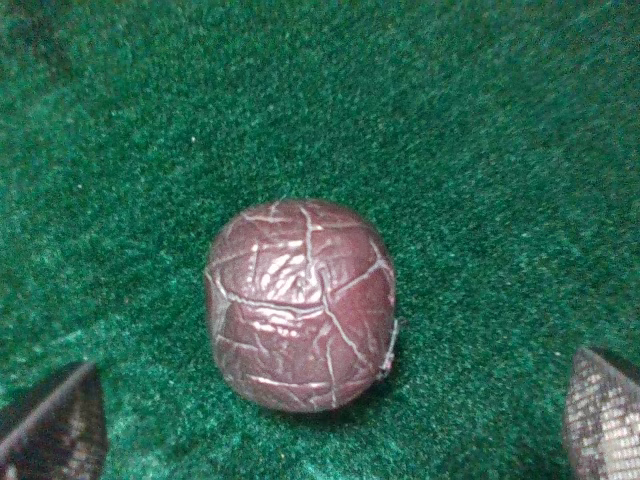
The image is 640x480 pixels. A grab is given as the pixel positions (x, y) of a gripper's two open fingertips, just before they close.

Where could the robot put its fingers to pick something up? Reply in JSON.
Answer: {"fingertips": [[186, 384], [408, 223]]}

